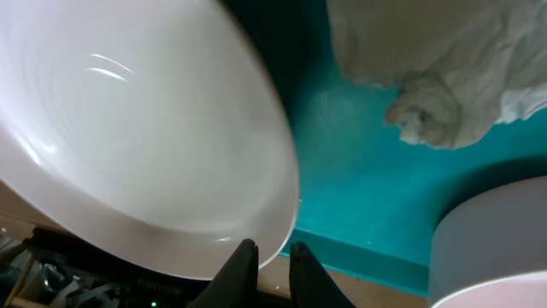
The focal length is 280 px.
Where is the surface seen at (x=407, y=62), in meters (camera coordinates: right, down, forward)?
(0.031, -0.022, 0.065)

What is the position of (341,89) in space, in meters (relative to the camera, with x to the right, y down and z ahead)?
(0.027, -0.026, 0.112)

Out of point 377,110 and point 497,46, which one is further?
point 377,110

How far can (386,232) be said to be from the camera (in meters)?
0.169

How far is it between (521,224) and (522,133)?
35 mm

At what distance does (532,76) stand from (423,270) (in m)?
0.161

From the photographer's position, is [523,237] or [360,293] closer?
[523,237]

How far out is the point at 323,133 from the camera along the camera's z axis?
0.128 m

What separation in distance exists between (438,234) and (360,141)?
0.070 m

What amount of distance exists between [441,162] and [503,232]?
0.035 metres

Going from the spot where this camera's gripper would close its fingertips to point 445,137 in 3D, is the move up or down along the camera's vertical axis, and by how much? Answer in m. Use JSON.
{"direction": "up", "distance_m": 0.038}

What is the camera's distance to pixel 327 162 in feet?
0.461

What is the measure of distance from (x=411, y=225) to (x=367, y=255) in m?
0.043

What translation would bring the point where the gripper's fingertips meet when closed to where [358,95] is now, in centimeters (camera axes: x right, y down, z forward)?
(3.5, -5.8, 1.6)

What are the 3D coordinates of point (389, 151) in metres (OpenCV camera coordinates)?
(0.053, -0.001, 0.127)

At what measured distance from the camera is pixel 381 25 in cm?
6.3

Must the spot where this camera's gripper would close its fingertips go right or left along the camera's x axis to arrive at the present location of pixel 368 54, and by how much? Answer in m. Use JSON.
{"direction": "right", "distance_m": 0.025}

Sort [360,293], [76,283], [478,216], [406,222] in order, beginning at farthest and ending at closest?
[76,283] > [360,293] > [406,222] > [478,216]

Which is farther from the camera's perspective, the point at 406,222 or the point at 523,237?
the point at 406,222

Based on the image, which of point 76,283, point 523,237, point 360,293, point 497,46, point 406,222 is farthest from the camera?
point 76,283

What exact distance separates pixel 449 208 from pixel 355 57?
11.2 cm

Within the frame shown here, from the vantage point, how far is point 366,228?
0.560 ft

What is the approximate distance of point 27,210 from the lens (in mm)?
263

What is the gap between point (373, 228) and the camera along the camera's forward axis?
0.169 m

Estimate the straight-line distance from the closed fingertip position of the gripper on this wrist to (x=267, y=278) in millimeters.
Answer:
177

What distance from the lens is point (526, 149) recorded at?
0.364 feet

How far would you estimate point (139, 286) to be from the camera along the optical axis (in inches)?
10.51
